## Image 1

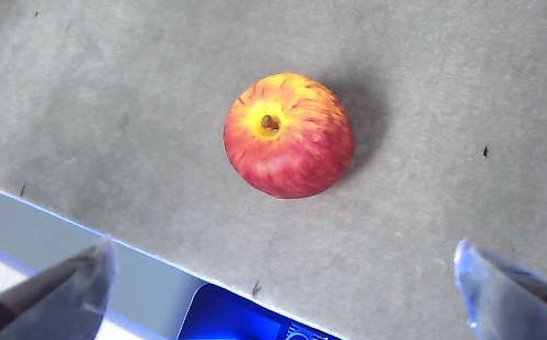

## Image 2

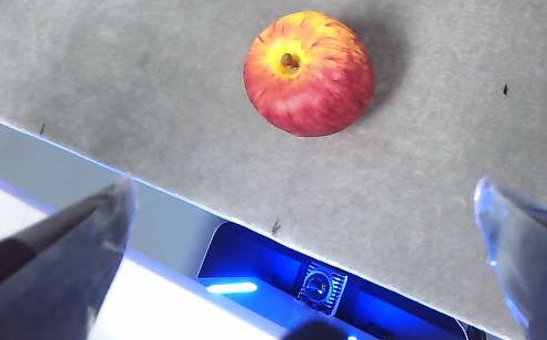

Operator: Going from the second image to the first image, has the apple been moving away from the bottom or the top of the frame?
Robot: the top
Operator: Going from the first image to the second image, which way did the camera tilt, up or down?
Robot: down
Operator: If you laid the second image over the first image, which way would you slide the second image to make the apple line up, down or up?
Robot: down
